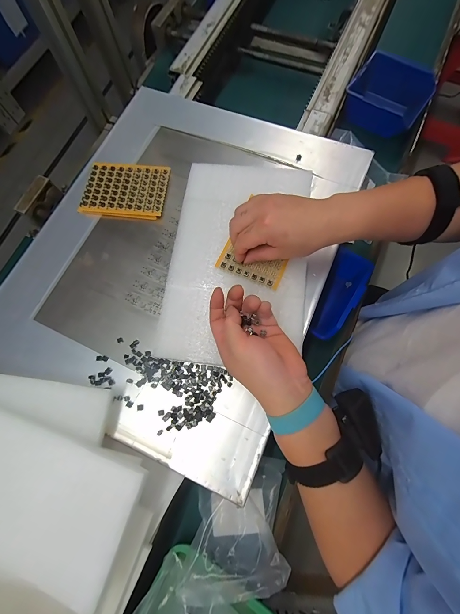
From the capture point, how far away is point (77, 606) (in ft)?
0.808

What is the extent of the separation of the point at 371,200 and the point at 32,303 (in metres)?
0.455

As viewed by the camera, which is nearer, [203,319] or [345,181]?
[203,319]

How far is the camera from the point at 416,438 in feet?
0.710

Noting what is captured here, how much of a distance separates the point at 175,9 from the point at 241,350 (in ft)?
2.854

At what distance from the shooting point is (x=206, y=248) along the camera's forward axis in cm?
38.4

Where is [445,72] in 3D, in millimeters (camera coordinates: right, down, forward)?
(902, -983, 1166)

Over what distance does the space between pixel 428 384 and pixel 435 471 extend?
0.070 m

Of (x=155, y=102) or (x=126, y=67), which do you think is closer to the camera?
(x=155, y=102)

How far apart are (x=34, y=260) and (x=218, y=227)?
10.79 inches

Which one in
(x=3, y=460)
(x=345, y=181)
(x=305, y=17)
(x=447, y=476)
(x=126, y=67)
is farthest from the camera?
(x=305, y=17)

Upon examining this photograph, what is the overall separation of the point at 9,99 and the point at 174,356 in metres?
1.794

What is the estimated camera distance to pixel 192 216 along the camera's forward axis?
39.9 centimetres

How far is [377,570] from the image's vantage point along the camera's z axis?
0.236m

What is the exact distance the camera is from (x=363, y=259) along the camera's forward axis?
1.334 ft

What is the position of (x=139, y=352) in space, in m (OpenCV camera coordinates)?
(-0.118, 0.059, 0.361)

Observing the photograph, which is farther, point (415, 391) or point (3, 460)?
point (3, 460)

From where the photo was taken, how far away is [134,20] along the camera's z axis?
2.178 feet

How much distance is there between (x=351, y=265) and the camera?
413 millimetres

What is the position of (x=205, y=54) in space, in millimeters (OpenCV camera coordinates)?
(-49, -496, 547)

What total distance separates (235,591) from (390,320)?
1.249 feet

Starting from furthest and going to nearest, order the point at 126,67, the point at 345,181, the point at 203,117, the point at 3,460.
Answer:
the point at 126,67 → the point at 203,117 → the point at 345,181 → the point at 3,460

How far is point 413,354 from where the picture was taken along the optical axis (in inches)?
11.11
